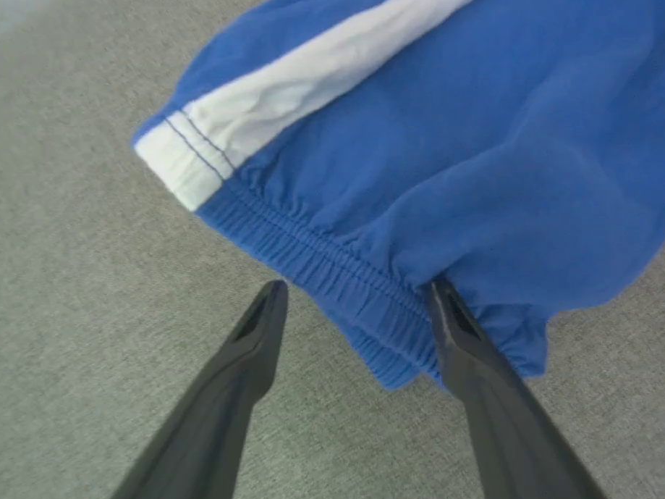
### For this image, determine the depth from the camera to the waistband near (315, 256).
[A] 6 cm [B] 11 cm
B

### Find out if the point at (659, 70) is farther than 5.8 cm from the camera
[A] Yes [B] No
A

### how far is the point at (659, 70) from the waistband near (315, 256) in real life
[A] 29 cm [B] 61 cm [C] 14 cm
C

